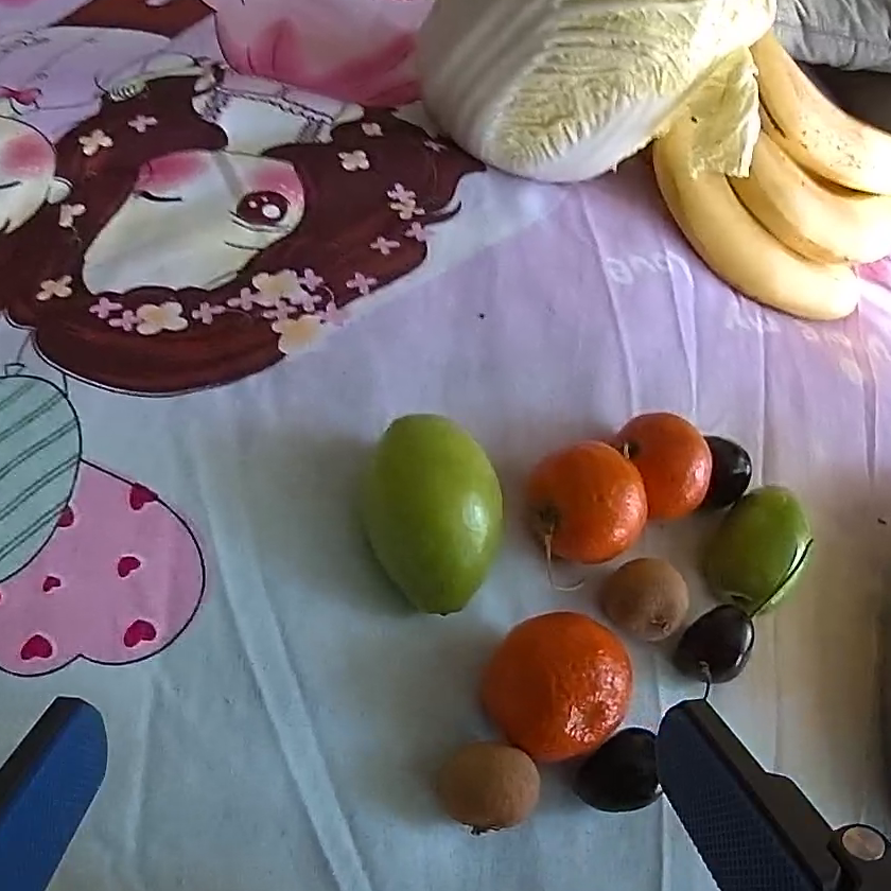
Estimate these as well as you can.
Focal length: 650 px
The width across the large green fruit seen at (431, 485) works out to 0.038 m.
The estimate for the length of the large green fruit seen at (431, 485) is 0.053 m.
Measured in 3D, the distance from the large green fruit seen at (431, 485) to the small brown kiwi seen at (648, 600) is 0.077 m.
